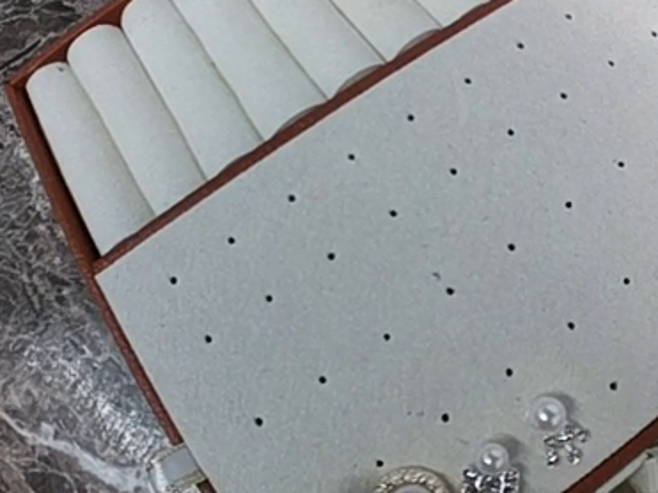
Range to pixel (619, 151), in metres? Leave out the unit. 0.112
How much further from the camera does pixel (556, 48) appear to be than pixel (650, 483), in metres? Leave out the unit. 0.023
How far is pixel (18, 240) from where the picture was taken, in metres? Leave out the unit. 0.155
